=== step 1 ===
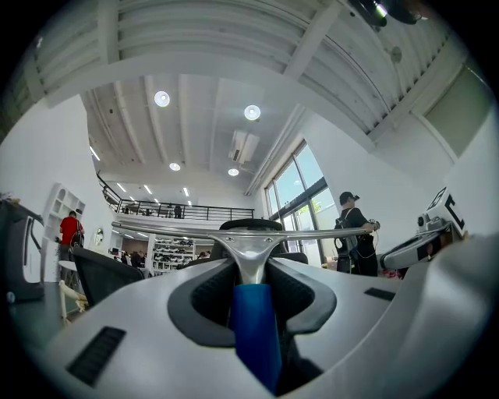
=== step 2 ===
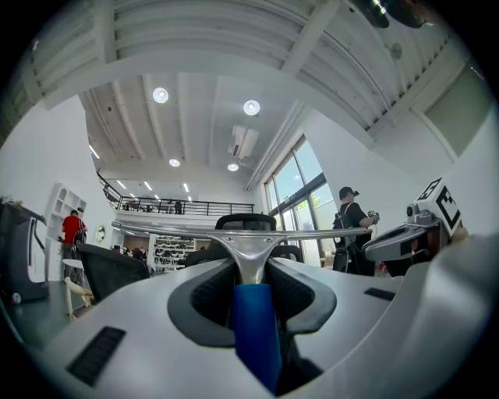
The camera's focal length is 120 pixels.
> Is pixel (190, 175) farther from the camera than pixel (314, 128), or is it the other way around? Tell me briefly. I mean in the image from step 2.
Given pixel (190, 175) and pixel (314, 128), the farther one from the lens is pixel (190, 175).
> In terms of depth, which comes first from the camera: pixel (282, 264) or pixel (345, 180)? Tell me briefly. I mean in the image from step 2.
In the depth comparison of pixel (282, 264) and pixel (345, 180), the closer one is pixel (282, 264).
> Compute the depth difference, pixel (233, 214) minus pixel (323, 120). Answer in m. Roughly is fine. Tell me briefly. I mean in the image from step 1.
Subtracting the depth of pixel (323, 120) from that of pixel (233, 214) gives 3.8 m.
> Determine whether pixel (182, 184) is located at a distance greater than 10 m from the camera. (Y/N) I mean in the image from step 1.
N
